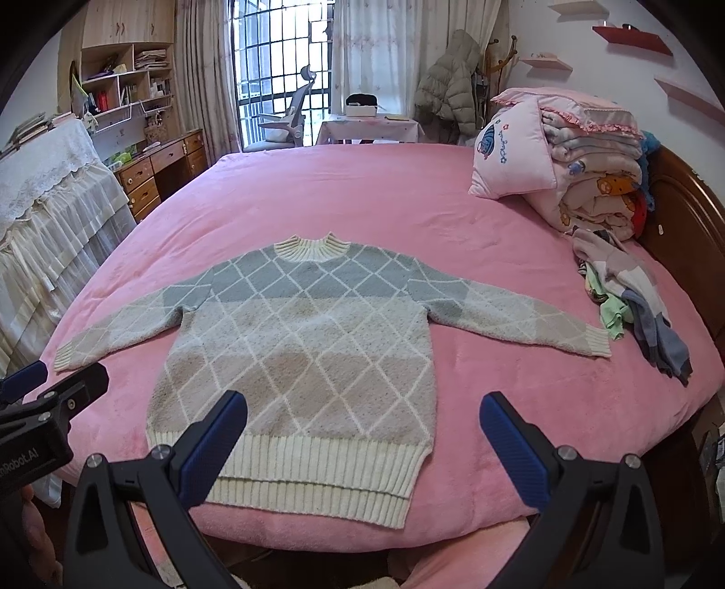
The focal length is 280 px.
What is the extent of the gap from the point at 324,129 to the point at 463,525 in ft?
6.552

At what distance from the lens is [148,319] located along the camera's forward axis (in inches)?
16.93

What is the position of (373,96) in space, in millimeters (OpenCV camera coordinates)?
(74, -1664, 1661)

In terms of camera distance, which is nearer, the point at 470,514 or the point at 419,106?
the point at 470,514

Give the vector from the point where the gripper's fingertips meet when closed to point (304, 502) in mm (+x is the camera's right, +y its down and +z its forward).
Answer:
(-66, 174, 123)

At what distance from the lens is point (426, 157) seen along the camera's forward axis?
119.7cm

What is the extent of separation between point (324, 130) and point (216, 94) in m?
1.203

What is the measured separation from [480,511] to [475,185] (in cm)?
100.9

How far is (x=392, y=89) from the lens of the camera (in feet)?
5.856

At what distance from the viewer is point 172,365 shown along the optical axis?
351 mm

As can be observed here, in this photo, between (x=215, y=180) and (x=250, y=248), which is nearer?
(x=250, y=248)

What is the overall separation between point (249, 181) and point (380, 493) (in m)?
1.115

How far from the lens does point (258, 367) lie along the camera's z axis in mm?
377

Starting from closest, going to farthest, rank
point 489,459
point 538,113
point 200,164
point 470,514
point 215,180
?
point 470,514, point 489,459, point 538,113, point 215,180, point 200,164

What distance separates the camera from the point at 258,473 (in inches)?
10.63

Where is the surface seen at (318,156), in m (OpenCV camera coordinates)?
(-0.221, -0.768, 1.196)

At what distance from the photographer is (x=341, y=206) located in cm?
77.0

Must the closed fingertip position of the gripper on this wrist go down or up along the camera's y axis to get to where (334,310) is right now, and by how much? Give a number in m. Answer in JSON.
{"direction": "up", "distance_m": 0.040}

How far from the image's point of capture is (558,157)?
2.024 ft

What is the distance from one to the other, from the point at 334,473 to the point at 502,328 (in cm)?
35.6

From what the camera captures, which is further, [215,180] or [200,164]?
[200,164]

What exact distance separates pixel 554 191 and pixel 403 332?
2.385 feet

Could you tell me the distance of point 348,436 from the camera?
310mm

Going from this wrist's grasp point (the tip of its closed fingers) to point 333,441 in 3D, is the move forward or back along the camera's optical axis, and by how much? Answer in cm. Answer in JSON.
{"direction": "forward", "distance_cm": 17.7}

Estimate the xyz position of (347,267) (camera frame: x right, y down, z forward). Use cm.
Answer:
(-3.3, -9.2, 55.6)

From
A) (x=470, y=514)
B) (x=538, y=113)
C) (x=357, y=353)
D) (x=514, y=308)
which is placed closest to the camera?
(x=470, y=514)

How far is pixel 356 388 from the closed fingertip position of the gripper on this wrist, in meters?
0.241
